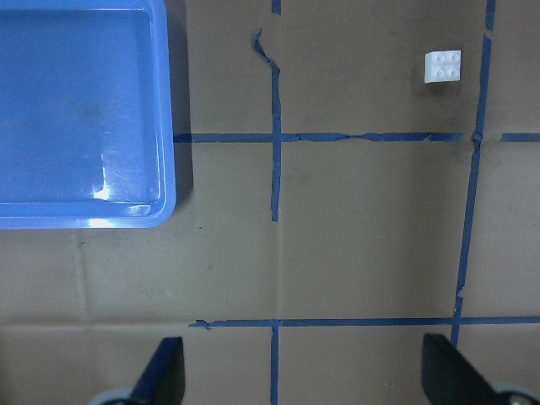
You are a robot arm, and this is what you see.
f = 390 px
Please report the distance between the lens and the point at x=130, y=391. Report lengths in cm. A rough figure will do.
It's roughly 53 cm from the lens.
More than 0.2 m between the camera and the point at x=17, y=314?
Yes
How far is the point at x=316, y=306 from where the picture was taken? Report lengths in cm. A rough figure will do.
It's roughly 51 cm from the lens.
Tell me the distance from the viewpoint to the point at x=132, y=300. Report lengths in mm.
The point at x=132, y=300 sits about 503 mm away.
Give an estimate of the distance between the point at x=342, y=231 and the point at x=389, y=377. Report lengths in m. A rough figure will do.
Roughly 0.22 m.
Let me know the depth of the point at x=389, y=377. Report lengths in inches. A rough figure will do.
It's about 21 in away.
